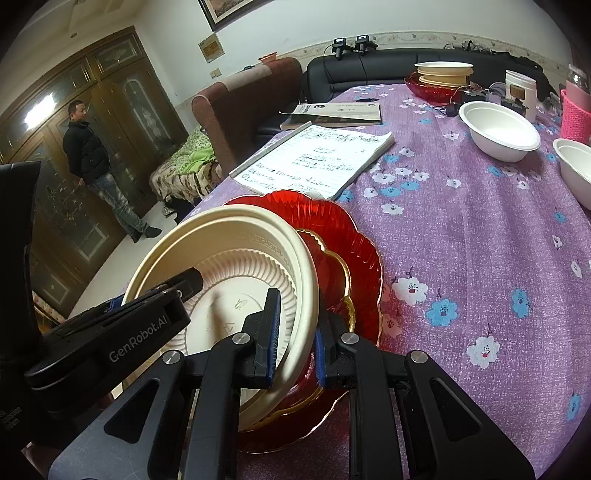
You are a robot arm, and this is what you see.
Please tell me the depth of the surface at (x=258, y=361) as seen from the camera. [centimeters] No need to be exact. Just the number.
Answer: 7
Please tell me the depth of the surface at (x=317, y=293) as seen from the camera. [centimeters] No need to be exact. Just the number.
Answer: 9
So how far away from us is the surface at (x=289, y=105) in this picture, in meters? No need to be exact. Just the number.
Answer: 1.45
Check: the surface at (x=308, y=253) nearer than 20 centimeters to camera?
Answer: yes
